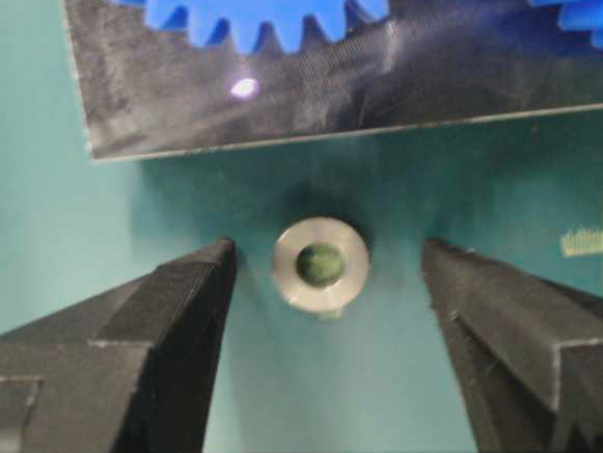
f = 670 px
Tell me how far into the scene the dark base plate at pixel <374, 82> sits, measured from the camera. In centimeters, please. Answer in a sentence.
I'd estimate 13.9 centimeters.
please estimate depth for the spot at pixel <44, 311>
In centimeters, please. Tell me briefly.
Around 17.9 centimeters.
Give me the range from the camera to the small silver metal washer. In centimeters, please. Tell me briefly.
About 17.3 centimeters from the camera.
